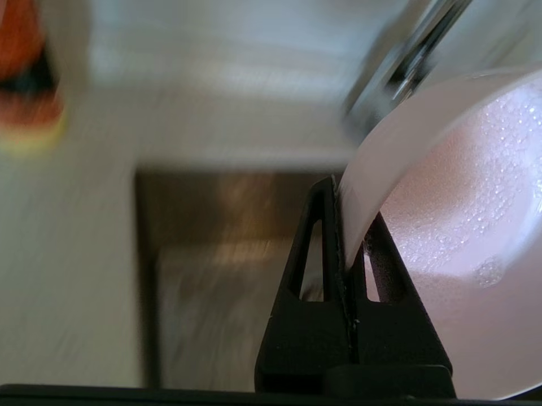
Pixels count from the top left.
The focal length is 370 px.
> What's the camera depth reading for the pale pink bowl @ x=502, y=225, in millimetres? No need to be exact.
Roughly 172 millimeters.
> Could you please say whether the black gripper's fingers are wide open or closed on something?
closed on something
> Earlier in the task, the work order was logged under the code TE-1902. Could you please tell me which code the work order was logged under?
TE-1902
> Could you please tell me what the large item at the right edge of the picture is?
a pale pink bowl
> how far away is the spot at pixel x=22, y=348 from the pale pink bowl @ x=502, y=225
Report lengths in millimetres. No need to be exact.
Just about 294 millimeters.
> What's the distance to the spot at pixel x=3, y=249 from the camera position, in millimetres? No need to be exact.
Close to 272 millimeters.
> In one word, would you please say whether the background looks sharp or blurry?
blurry
